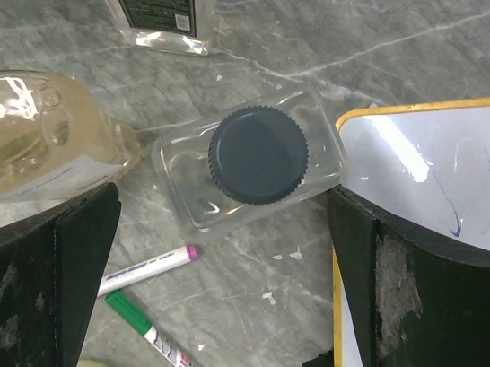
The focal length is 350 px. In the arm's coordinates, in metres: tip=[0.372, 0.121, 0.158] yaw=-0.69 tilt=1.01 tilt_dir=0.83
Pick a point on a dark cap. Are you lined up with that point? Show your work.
Dark cap: at (258, 146)
Where the gripper would land, going straight down: (229, 188)
Error right in the image ≈ 0.008 m
Error up in the image ≈ 0.014 m
Image right, in the arm's axes = (cos(yaw), sin(yaw)) = (cos(-0.69), sin(-0.69)) = (0.771, -0.637)
Image up, in the arm's axes = (-sin(yaw), cos(yaw)) = (0.637, 0.771)
Move = error right · image right + error up · image up = 0.008 · (0.771, -0.637) + 0.014 · (0.637, 0.771) = (0.015, 0.006) m
Goal = tip + move = (0.372, 0.121) + (0.015, 0.006) = (0.387, 0.127) m
Distance to move = √(0.015² + 0.006²) = 0.016 m
Lined up (within 0.02 m)? 0.016 < 0.02, so yes
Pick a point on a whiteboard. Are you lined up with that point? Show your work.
Whiteboard: at (436, 164)
Where the gripper would land, going straight down: (229, 188)
Error right in the image ≈ 0.152 m
Error up in the image ≈ 0.019 m
Image right, in the arm's axes = (cos(yaw), sin(yaw)) = (cos(-0.69), sin(-0.69)) = (0.771, -0.637)
Image up, in the arm's axes = (-sin(yaw), cos(yaw)) = (0.637, 0.771)
Move = error right · image right + error up · image up = 0.152 · (0.771, -0.637) + 0.019 · (0.637, 0.771) = (0.129, -0.082) m
Goal = tip + move = (0.372, 0.121) + (0.129, -0.082) = (0.501, 0.039) m
Distance to move = √(0.129² + (-0.082)²) = 0.153 m
Lined up (within 0.02 m)? 0.153 ≥ 0.02, so no
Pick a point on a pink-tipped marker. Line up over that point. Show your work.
Pink-tipped marker: at (144, 270)
Where the gripper would land, going straight down: (229, 188)
Error right in the image ≈ -0.057 m
Error up in the image ≈ -0.063 m
Image right, in the arm's axes = (cos(yaw), sin(yaw)) = (cos(-0.69), sin(-0.69)) = (0.771, -0.637)
Image up, in the arm's axes = (-sin(yaw), cos(yaw)) = (0.637, 0.771)
Move = error right · image right + error up · image up = -0.057 · (0.771, -0.637) + (-0.063) · (0.637, 0.771) = (-0.084, -0.012) m
Goal = tip + move = (0.372, 0.121) + (-0.084, -0.012) = (0.288, 0.109) m
Distance to move = √((-0.084)² + (-0.012)²) = 0.085 m
Lined up already (within 0.02 m)? 0.085 ≥ 0.02, so no
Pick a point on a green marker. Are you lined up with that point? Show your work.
Green marker: at (117, 300)
Where the gripper would land, going straight down: (229, 188)
Error right in the image ≈ -0.077 m
Error up in the image ≈ -0.084 m
Image right, in the arm's axes = (cos(yaw), sin(yaw)) = (cos(-0.69), sin(-0.69)) = (0.771, -0.637)
Image up, in the arm's axes = (-sin(yaw), cos(yaw)) = (0.637, 0.771)
Move = error right · image right + error up · image up = -0.077 · (0.771, -0.637) + (-0.084) · (0.637, 0.771) = (-0.113, -0.016) m
Goal = tip + move = (0.372, 0.121) + (-0.113, -0.016) = (0.259, 0.105) m
Distance to move = √((-0.113)² + (-0.016)²) = 0.114 m
Lined up (within 0.02 m)? 0.114 ≥ 0.02, so no
